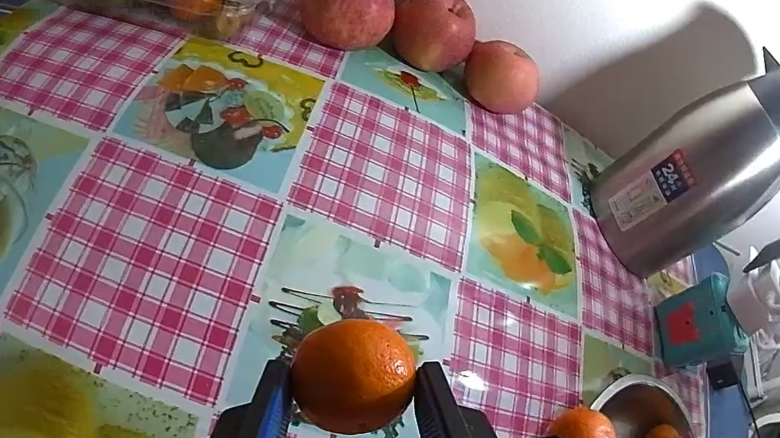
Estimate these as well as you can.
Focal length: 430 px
If I tell someone to run a cable straight from the camera to one object, which needs more cable, the tangerine seen at [354, 373] or the tall steel jug?
The tall steel jug

If a depth image from this camera shows near things brighter, would the tall steel jug appear brighter than the tangerine seen at [354, 373]?
No

Suppose wrapping paper unrolled sideways across the frame reached the tall steel jug first and the tangerine seen at [354, 373] second. Which edge, right or left, did it start at?
Right

Tapping the tall steel jug on its right side as the camera sees it: will that move the tall steel jug away from the tangerine seen at [354, 373]?
No

Moving your eyes upward from the bottom of the picture, which do you hit first: the tall steel jug or the tangerine seen at [354, 373]?
The tangerine

